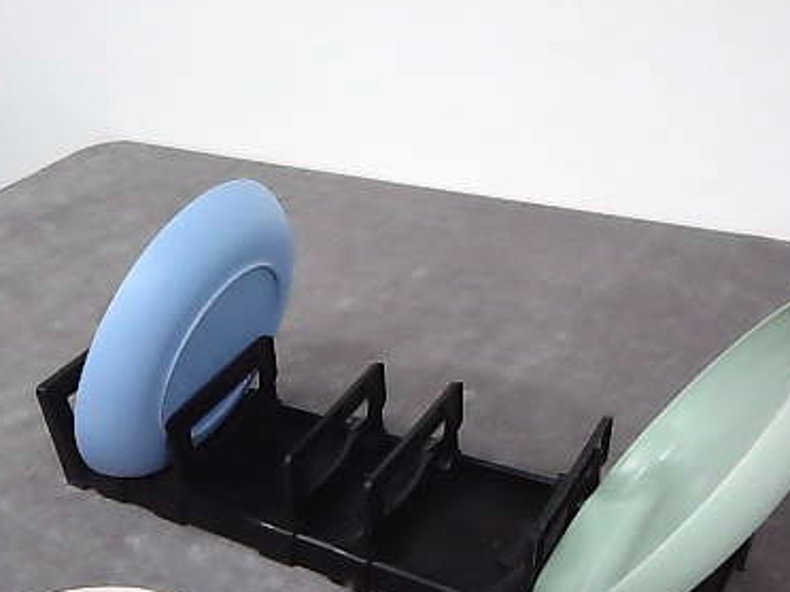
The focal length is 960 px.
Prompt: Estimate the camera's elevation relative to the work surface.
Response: roughly 15.6 inches

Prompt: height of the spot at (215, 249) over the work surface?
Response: roughly 6.7 inches

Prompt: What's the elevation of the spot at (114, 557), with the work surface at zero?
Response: roughly 0.0 inches

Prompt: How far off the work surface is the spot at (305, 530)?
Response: roughly 0.8 inches

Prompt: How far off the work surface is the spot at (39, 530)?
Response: roughly 0.0 inches

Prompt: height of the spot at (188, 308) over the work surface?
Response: roughly 5.8 inches

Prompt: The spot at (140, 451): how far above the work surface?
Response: roughly 2.6 inches

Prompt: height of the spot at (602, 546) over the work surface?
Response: roughly 1.0 inches

